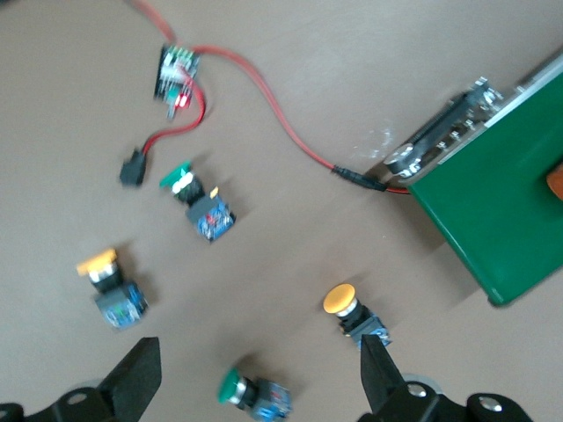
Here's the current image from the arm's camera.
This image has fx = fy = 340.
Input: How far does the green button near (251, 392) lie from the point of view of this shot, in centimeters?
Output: 37.4
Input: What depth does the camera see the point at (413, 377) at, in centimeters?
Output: 40.6
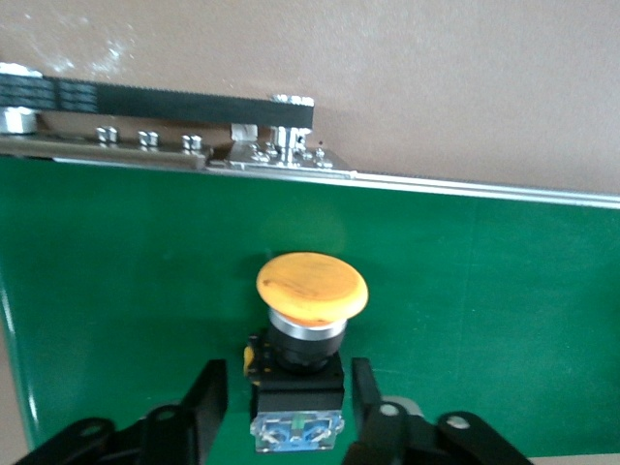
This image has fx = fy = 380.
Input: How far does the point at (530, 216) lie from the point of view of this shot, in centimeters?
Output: 15.5
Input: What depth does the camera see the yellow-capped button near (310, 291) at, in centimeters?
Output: 13.3
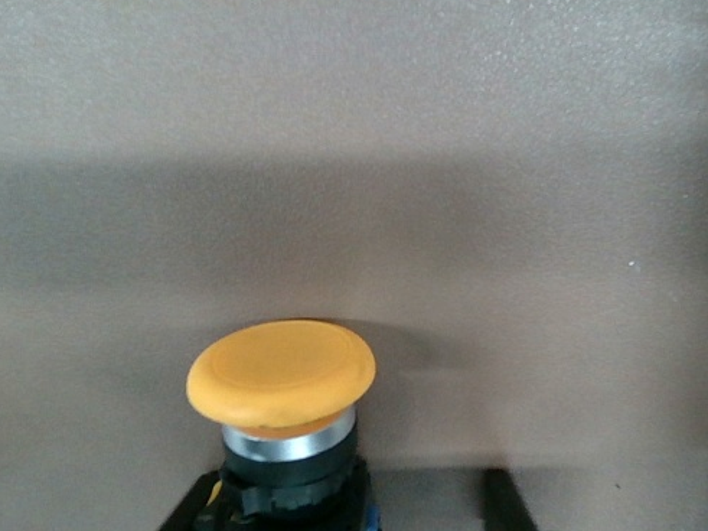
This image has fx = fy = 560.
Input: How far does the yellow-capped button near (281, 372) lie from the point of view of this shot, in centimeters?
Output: 11.5
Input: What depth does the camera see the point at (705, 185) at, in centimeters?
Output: 11.8
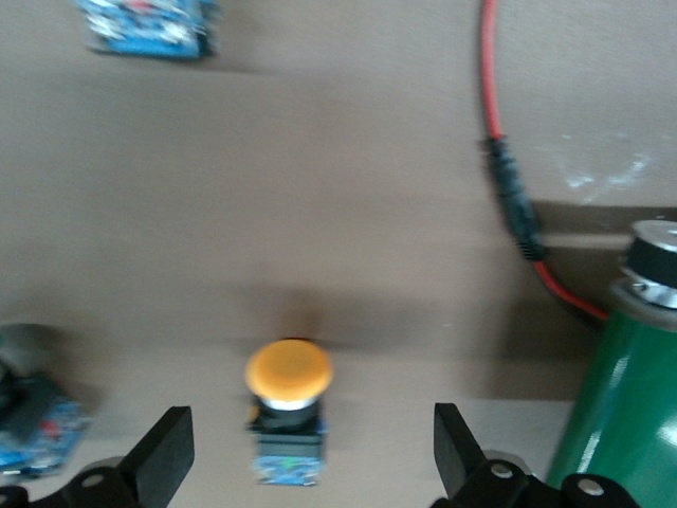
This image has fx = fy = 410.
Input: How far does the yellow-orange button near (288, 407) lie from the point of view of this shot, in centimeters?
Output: 19.5
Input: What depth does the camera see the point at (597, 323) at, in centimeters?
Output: 20.1
